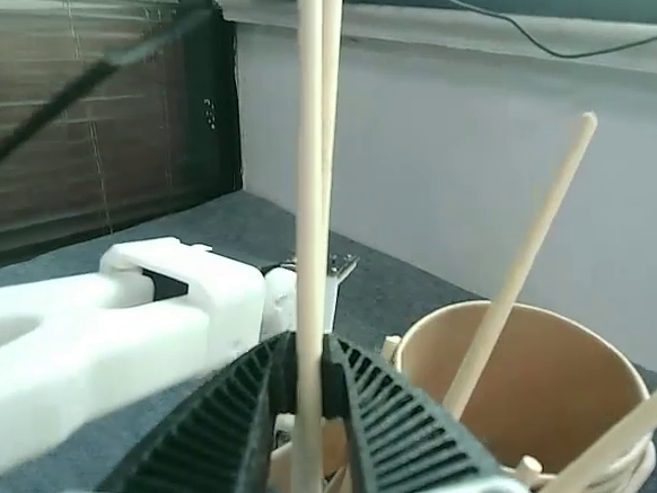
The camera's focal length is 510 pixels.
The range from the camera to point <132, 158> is 67.5 cm.
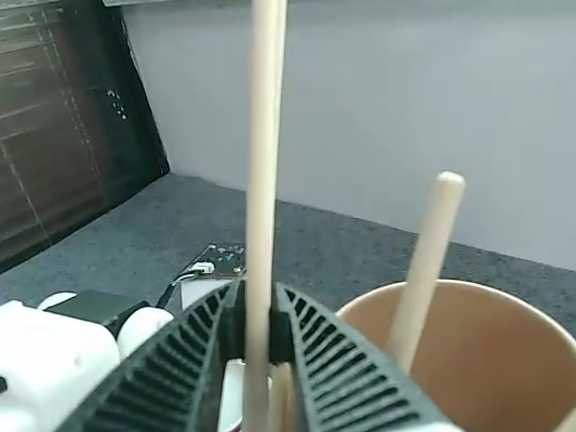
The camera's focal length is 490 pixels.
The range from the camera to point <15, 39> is 60.0 cm.
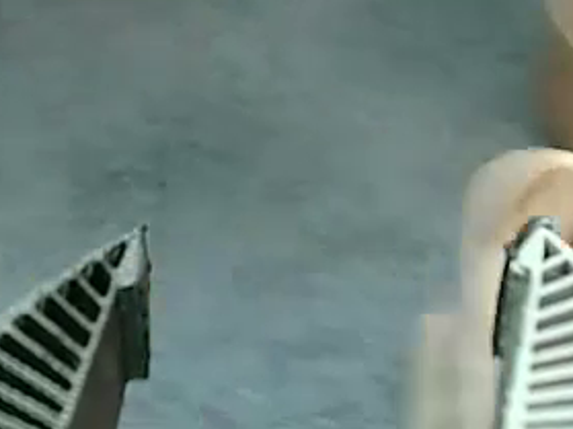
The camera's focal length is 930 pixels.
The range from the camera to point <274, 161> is 38.3 cm.
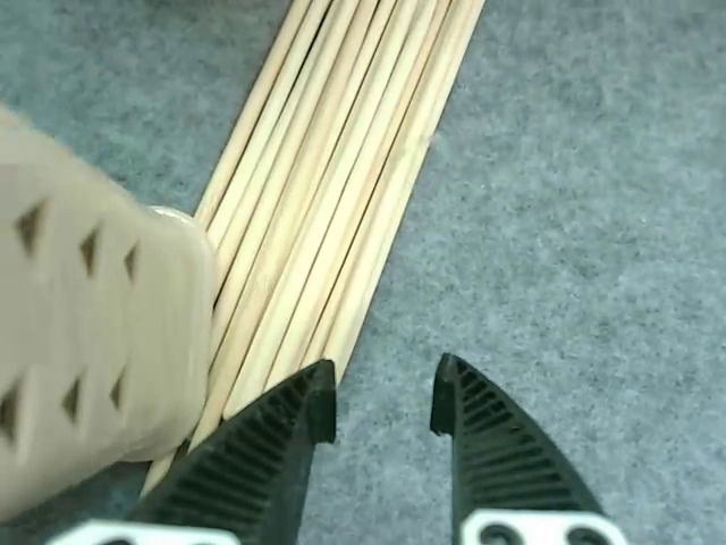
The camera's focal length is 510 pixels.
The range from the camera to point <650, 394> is 16.9 cm.
